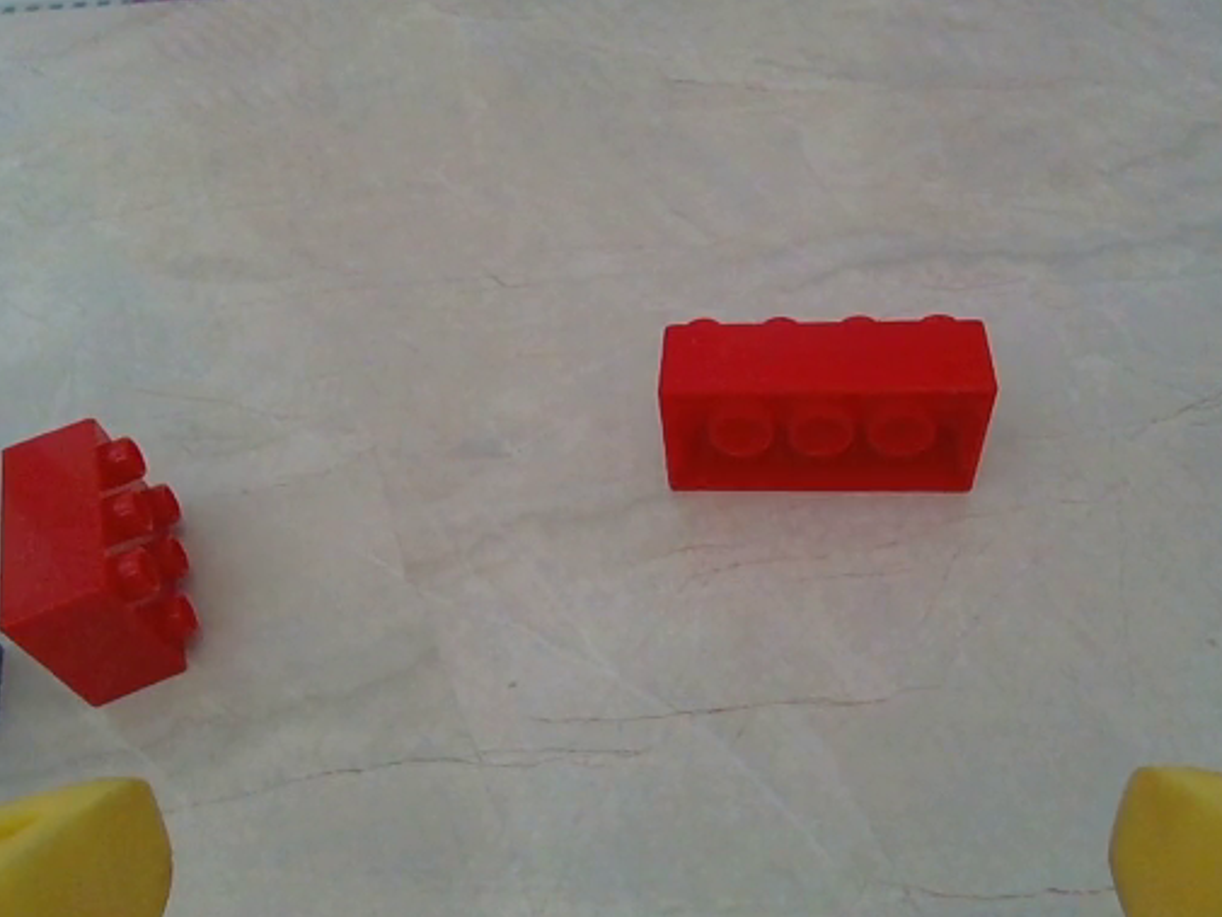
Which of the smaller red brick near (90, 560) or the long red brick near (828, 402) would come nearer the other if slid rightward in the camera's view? the smaller red brick
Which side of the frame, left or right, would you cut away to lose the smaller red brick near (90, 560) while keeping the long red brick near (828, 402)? left
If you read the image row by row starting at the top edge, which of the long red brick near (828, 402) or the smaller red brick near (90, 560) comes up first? the long red brick
